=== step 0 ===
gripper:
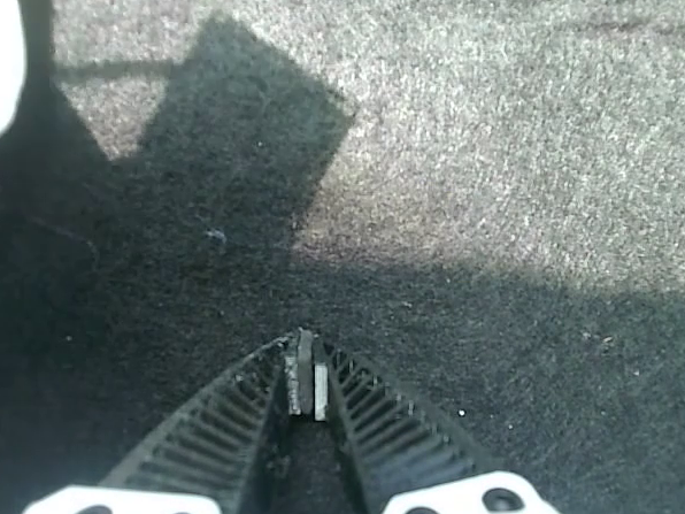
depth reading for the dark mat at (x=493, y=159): 135 mm
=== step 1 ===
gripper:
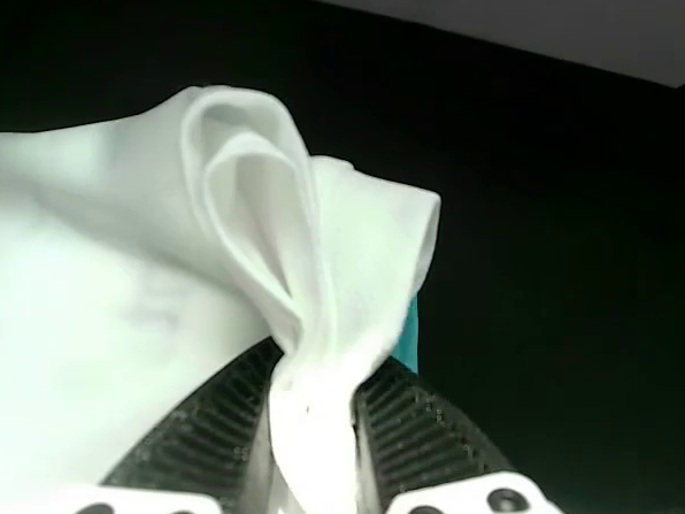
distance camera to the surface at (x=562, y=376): 271 mm
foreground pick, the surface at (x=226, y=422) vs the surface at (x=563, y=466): the surface at (x=226, y=422)
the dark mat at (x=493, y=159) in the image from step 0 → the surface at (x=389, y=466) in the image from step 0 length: 80 mm
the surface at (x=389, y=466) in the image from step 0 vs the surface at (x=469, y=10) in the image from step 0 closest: the surface at (x=389, y=466) in the image from step 0
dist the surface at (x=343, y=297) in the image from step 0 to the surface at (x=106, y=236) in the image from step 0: 60 mm
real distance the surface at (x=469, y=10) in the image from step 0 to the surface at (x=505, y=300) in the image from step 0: 72 mm
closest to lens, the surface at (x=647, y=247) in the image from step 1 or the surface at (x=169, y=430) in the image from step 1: the surface at (x=169, y=430) in the image from step 1
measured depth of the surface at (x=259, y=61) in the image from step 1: 264 mm
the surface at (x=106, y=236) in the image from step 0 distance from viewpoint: 128 mm
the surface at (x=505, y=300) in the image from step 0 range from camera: 140 mm
